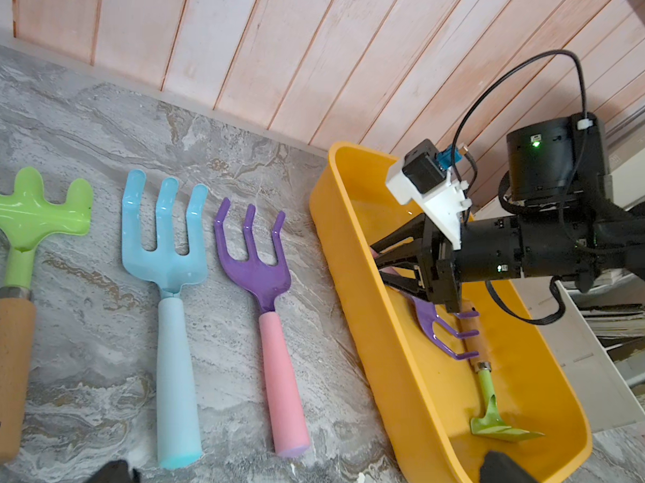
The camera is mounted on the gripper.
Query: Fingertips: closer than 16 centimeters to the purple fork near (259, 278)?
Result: no
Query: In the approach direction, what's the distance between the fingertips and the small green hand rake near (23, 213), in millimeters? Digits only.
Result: 165
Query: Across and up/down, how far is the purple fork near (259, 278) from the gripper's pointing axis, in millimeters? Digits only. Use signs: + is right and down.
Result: [-42, 67]
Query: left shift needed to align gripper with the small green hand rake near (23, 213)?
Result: yes
